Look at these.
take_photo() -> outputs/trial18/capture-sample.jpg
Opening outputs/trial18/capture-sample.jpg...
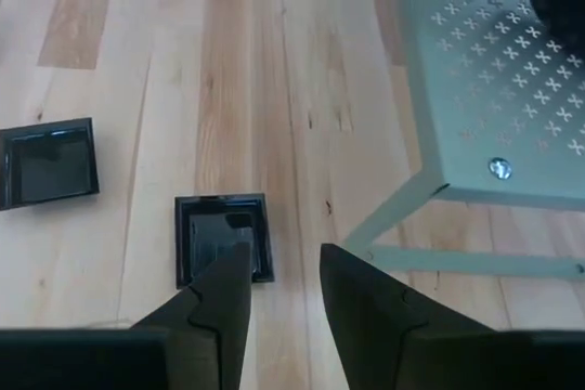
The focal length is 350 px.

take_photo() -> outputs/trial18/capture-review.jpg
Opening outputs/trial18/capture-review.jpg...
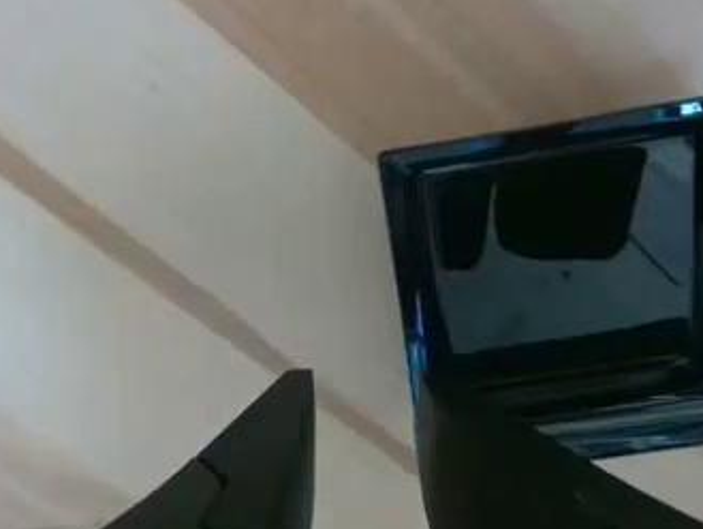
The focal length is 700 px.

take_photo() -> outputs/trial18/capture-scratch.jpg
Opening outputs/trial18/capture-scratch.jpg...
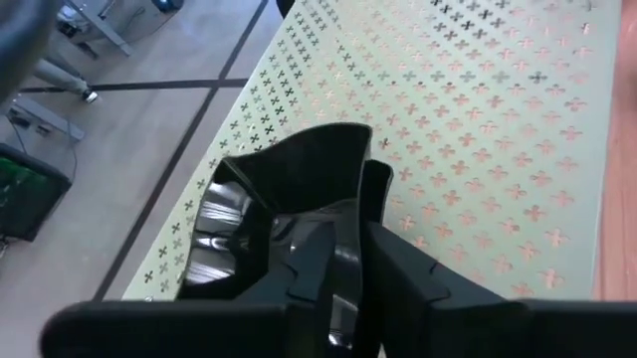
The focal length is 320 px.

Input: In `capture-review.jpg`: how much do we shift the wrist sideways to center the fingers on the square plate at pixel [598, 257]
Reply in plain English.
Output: Taken left-right from the claw, the square plate at pixel [598, 257] is located 39 millimeters to the right.
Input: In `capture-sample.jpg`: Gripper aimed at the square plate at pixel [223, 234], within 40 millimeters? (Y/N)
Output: N
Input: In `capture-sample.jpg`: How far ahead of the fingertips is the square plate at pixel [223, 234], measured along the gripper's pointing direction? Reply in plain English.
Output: The along-axis distance from the fingertips to the square plate at pixel [223, 234] works out to 121 millimeters.
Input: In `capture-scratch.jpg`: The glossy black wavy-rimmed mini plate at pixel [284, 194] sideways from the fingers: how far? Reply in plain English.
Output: The side offset from the fingertips to the glossy black wavy-rimmed mini plate at pixel [284, 194] works out to 27 millimeters to the left.
